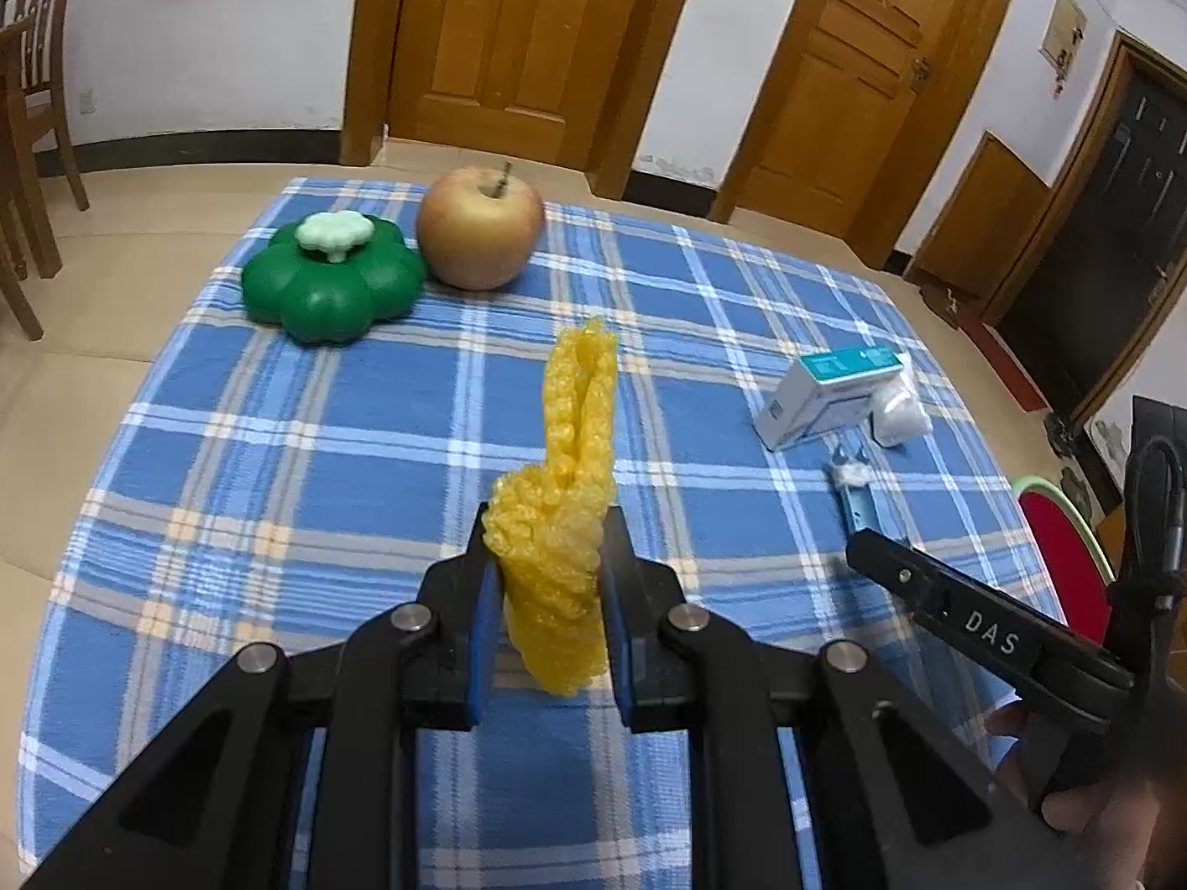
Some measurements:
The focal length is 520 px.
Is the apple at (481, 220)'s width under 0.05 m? No.
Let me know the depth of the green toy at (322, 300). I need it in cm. About 21.4 cm.
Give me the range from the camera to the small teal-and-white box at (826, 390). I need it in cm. About 21.8 cm.
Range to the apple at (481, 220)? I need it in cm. About 24.3 cm.
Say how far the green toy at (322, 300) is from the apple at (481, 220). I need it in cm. About 8.6 cm.
